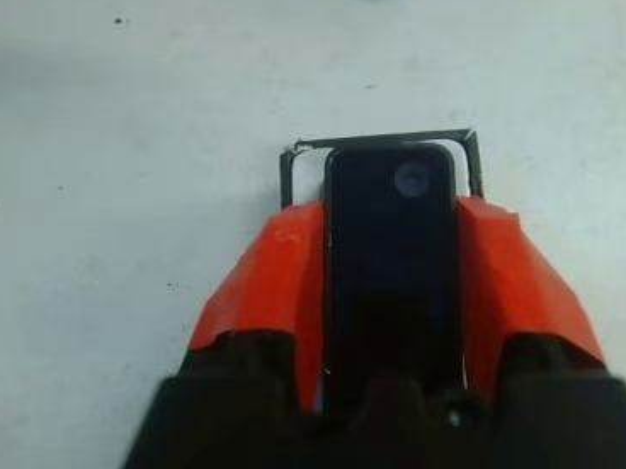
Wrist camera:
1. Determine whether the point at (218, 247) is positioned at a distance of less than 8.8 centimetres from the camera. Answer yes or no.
no
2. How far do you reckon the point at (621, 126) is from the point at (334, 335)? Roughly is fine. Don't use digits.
eleven centimetres
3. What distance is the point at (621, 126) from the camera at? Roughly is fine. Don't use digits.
fourteen centimetres
